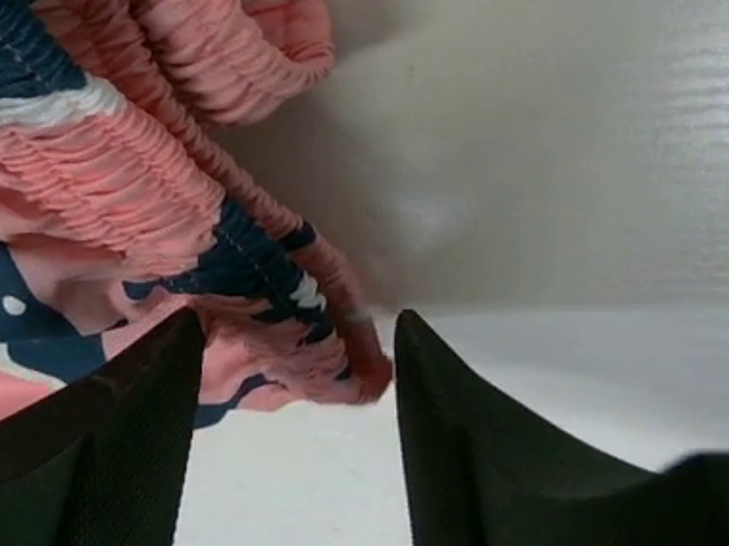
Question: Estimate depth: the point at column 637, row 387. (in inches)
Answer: 6 in

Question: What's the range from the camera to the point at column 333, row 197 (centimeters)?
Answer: 14 cm

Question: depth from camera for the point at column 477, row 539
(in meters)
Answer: 0.07 m

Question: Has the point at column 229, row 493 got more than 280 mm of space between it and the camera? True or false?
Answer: false

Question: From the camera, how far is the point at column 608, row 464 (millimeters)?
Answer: 77 mm

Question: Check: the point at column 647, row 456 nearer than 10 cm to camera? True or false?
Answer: false

